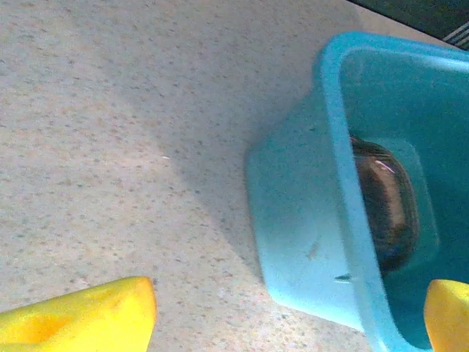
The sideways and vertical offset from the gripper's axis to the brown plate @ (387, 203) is 114 mm to the right and 142 mm down.
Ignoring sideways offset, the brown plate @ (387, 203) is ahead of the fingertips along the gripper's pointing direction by 275 mm.
